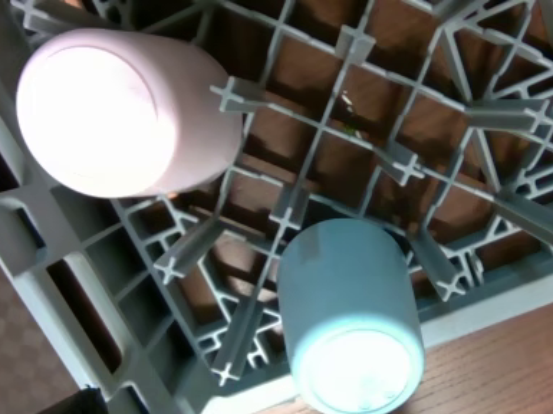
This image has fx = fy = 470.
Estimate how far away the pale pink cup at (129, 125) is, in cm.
16.0
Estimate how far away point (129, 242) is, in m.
0.275
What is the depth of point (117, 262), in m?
0.254
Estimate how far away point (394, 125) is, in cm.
24.9
